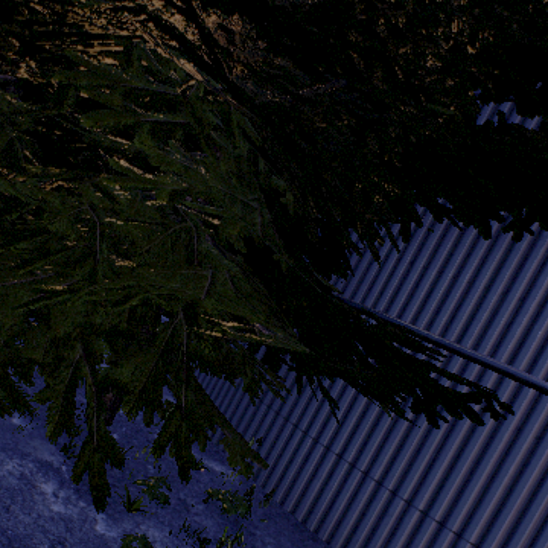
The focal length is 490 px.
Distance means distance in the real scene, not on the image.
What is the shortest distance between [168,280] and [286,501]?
3.95 m

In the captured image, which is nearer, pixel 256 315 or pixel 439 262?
pixel 256 315

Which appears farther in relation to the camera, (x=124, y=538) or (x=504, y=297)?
(x=504, y=297)

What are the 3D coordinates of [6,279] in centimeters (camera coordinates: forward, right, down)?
(413, -243, 5)

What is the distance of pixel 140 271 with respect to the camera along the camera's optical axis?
12.0 ft

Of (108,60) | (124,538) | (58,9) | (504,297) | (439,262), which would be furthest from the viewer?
(439,262)

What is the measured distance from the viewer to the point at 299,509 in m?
6.08

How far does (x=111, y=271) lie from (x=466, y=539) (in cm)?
465

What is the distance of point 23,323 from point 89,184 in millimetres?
1479

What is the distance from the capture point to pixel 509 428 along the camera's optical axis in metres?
5.44

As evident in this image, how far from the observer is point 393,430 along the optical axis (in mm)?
5915

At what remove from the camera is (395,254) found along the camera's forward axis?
6747mm

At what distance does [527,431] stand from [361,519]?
80.9 inches

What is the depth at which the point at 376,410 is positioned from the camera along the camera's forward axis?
6.09 metres

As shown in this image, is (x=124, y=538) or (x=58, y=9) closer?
(x=58, y=9)

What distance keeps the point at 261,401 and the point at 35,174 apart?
434cm

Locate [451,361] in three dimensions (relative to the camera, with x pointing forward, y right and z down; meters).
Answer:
(5.90, 2.00, 1.05)

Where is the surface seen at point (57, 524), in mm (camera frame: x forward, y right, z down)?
(3279, -1621, 1872)

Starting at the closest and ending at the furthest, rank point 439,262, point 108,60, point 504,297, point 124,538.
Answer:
1. point 124,538
2. point 108,60
3. point 504,297
4. point 439,262

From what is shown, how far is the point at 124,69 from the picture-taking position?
4.41 metres

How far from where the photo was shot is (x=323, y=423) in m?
6.34

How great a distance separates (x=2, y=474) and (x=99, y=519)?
867mm

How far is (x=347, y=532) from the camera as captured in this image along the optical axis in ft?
18.8
